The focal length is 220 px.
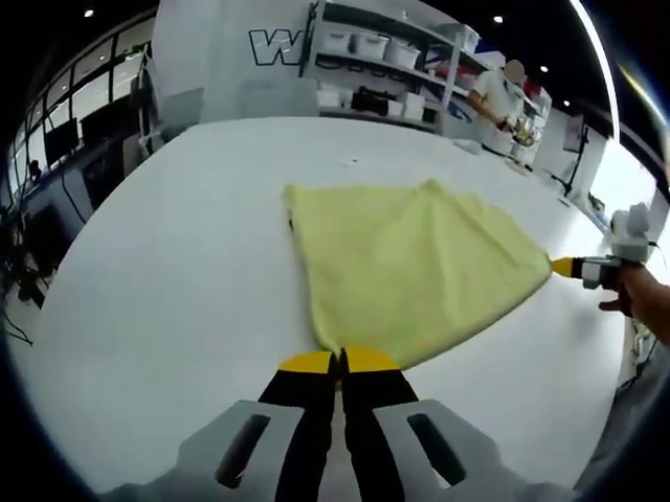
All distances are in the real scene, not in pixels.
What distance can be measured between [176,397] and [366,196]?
10.58 inches

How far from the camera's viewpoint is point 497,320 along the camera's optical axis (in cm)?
15.2

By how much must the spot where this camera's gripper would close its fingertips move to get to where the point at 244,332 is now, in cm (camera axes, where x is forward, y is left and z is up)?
(0.1, 5.8, -0.1)

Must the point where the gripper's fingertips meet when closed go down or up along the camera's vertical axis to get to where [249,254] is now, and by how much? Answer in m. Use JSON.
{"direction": "up", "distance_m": 0.047}

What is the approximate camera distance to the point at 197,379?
94 millimetres

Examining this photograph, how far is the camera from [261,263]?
0.566 ft

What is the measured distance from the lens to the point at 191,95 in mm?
1232

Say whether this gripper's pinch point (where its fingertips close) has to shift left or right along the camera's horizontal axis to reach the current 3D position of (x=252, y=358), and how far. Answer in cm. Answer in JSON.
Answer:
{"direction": "left", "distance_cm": 4.9}

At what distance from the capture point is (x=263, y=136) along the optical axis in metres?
0.48

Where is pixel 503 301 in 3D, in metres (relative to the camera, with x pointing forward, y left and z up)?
(0.160, -0.150, -0.047)

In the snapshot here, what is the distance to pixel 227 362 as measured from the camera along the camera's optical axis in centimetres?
10.8

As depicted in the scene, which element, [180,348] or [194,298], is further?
[194,298]

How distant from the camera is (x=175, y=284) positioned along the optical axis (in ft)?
0.46

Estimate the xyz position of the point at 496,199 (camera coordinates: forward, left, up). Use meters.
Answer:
(0.387, -0.340, 0.111)

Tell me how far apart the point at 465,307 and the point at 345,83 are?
2.70 metres

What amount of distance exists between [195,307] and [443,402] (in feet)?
0.57

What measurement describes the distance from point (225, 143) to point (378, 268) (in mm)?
473

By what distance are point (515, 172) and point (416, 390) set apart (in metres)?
1.23

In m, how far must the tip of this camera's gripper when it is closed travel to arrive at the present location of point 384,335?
0.03

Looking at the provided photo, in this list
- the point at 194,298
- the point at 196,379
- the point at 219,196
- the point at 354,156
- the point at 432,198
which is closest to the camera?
the point at 196,379

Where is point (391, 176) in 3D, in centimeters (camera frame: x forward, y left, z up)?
(35.5, -8.6, 12.6)

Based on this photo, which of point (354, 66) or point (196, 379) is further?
point (354, 66)

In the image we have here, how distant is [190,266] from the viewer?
157 mm

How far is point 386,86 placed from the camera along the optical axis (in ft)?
7.04

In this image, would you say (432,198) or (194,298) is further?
(432,198)

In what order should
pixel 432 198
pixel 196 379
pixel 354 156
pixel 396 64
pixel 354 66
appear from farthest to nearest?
1. pixel 354 66
2. pixel 396 64
3. pixel 354 156
4. pixel 432 198
5. pixel 196 379

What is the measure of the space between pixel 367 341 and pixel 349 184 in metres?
0.23
